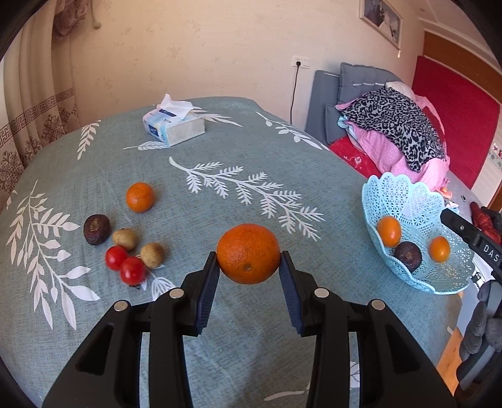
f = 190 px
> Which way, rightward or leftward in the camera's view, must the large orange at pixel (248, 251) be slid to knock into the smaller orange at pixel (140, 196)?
leftward
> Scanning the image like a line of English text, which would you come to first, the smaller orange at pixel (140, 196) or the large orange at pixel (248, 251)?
the smaller orange
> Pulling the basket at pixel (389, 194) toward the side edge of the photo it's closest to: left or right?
right
